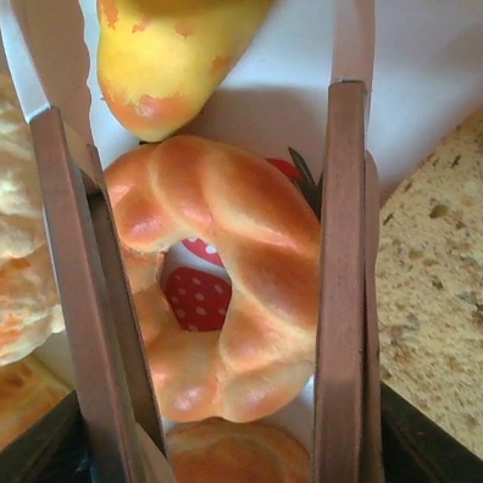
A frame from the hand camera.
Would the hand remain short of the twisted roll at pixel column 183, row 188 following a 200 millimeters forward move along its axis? no
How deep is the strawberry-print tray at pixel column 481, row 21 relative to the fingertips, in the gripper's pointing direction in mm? approx. 97 millimeters
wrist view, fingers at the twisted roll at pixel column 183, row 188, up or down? up
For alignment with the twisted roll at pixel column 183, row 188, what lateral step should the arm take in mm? 14 millimeters to the left
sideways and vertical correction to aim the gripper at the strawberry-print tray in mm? 82 millimeters to the right; 67 millimeters up
